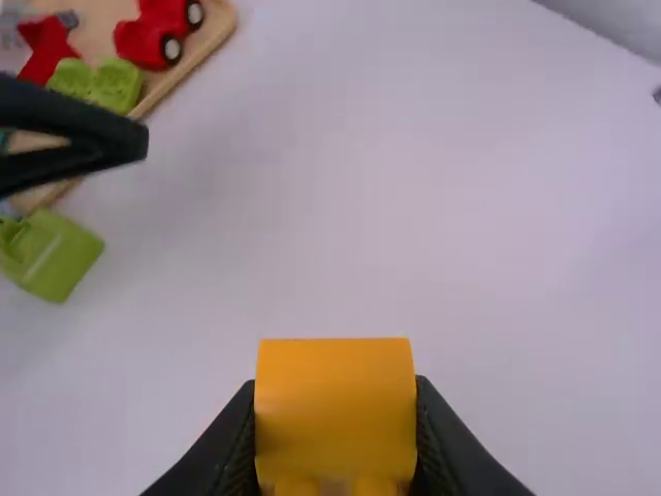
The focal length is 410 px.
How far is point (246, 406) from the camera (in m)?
0.078
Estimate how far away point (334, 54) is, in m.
0.372
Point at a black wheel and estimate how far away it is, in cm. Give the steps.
Location: (170, 45)
Endpoints: (171, 35), (171, 65)
Span in the image = 65 − 35 = 30 px
Actual span ≈ 2.7 cm
Distance = focal length × actual span ÷ span in the image = 410 × 2.7 ÷ 30 = 36.9 cm
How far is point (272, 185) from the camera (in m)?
0.333
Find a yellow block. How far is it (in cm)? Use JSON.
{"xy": [336, 398], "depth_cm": 8.1}
